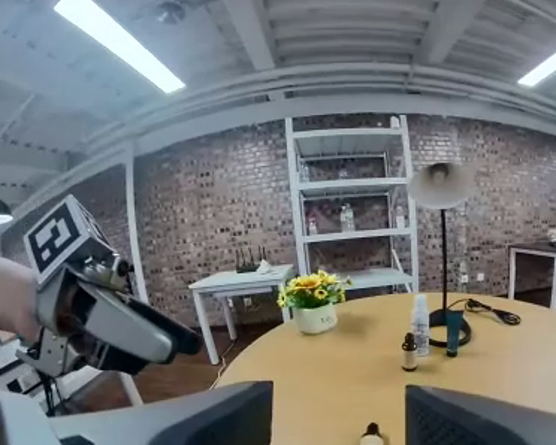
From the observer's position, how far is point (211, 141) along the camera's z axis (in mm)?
2846

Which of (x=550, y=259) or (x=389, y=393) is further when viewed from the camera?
(x=550, y=259)

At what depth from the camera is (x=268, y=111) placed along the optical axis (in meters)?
2.681

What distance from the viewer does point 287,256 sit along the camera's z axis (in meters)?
2.543

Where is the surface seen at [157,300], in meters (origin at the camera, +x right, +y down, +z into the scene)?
(-1.663, 0.968, 2.913)

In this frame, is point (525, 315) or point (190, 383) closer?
point (525, 315)

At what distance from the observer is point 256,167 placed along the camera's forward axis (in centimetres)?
269.4

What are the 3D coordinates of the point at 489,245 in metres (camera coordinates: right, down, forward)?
(2.544, 0.156, 1.989)

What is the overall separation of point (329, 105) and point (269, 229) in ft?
5.164

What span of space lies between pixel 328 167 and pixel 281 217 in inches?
29.40

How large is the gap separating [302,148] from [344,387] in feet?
7.069

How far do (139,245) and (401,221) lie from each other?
318.7 centimetres

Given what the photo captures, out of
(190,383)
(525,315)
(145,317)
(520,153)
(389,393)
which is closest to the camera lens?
(145,317)

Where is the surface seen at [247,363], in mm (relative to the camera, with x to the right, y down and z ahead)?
(-94, 345, 508)

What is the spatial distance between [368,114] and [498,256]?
2.405 metres

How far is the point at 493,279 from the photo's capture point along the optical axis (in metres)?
1.925

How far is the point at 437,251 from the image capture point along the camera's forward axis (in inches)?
84.70

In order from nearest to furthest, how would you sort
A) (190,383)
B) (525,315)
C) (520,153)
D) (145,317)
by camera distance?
(145,317) < (525,315) < (190,383) < (520,153)

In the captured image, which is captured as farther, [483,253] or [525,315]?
[483,253]

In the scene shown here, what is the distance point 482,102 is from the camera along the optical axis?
6.850 feet

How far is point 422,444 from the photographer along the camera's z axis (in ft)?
0.155

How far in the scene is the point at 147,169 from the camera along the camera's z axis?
3.044 metres

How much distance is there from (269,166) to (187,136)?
3.802 ft
